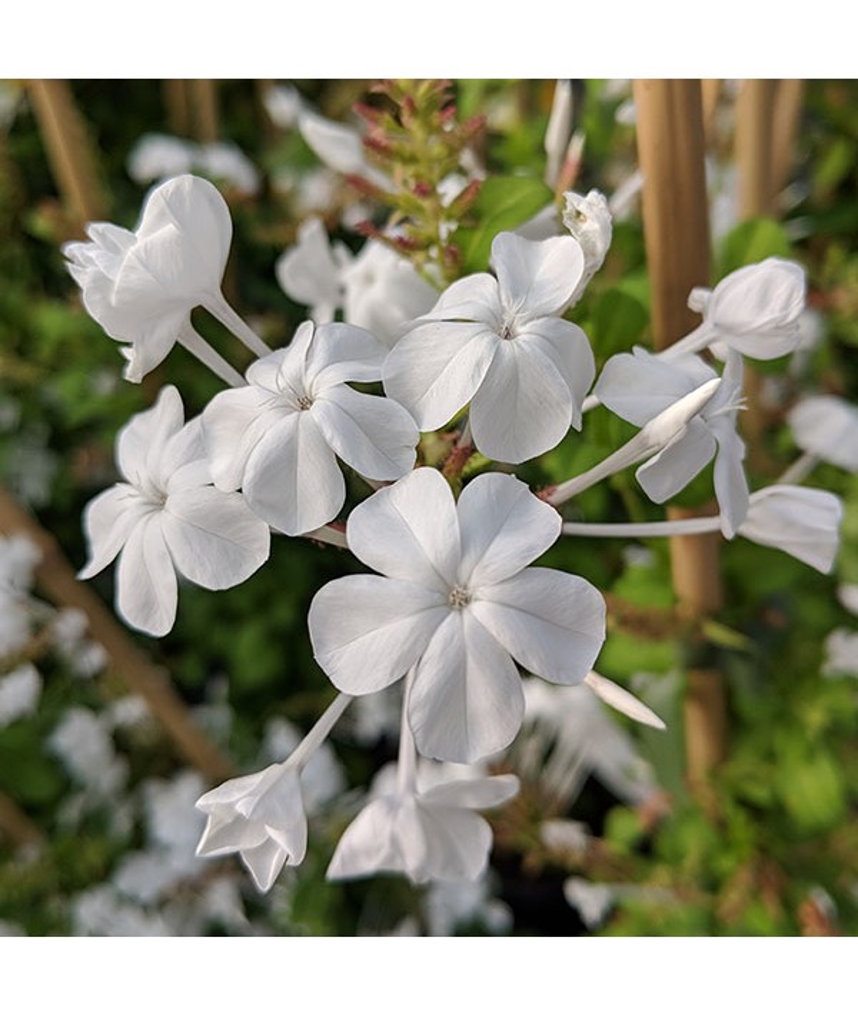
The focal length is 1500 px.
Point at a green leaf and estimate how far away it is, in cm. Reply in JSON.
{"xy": [499, 215], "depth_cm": 16.5}
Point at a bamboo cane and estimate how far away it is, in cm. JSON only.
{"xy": [675, 319], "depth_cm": 17.9}
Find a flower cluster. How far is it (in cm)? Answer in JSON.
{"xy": [421, 499], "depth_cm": 13.8}
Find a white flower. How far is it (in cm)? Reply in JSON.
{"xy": [455, 608], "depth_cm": 14.0}
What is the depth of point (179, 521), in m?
0.145
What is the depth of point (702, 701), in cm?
23.6
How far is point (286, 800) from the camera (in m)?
0.151
